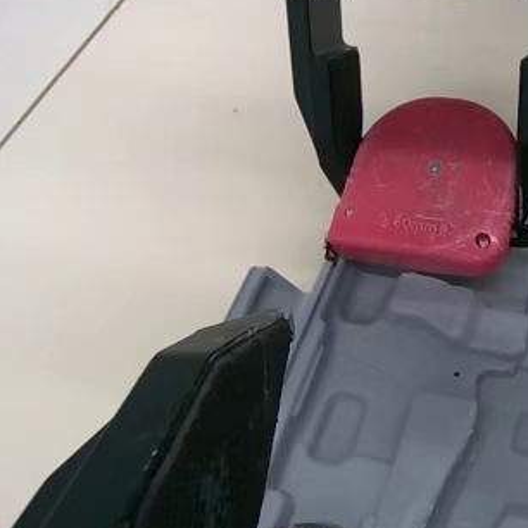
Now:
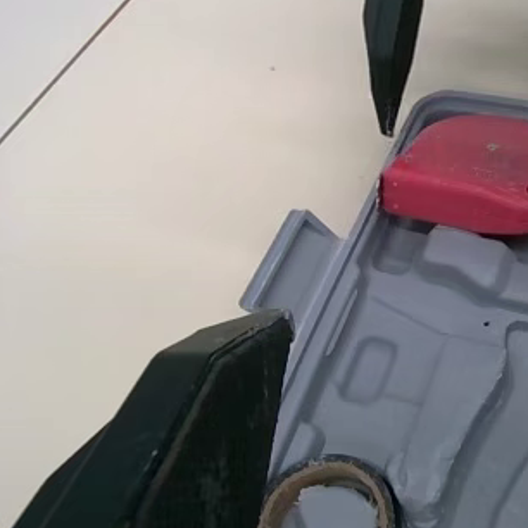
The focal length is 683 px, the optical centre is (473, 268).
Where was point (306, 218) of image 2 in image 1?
[267, 275]
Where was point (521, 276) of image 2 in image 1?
[491, 323]
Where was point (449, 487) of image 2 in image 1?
out of view
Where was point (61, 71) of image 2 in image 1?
[18, 122]
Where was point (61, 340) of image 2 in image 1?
[22, 408]
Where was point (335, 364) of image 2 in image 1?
[303, 424]
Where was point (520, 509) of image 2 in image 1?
out of view
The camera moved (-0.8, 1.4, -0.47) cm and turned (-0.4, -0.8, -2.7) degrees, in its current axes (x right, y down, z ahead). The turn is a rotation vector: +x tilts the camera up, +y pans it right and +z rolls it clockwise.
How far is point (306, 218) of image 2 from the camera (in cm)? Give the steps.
Same point in image 1: (267, 275)
Lens distortion: small
Without the rotation = (267, 275) rotated by (0.4, 0.8, 2.7) degrees = (277, 261)
Shift in y = 261 − 218 = 43 px
Pixels from centre = 261 − 268 = -7 px
Depth = (focal length × move down − pixels from centre × move ahead) ÷ shift = (683 × 1.4 − (-7) × (-0.47)) ÷ 43 = (956.2 − 3.29) ÷ 43 = 952.91 ÷ 43 = 22.2 cm
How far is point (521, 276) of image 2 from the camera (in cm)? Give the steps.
Same point in image 1: (491, 323)
Lens distortion: small
Without the rotation = (491, 323) rotated by (0.4, 0.8, 2.7) degrees = (498, 319)
Shift in y = 319 − 276 = 43 px
Pixels from centre = 319 − 268 = 51 px
Depth = (focal length × move down − pixels from centre × move ahead) ÷ shift = (683 × 1.4 − 51 × (-0.47)) ÷ 43 = (956.2 − (-23.97)) ÷ 43 = 980.17 ÷ 43 = 22.8 cm
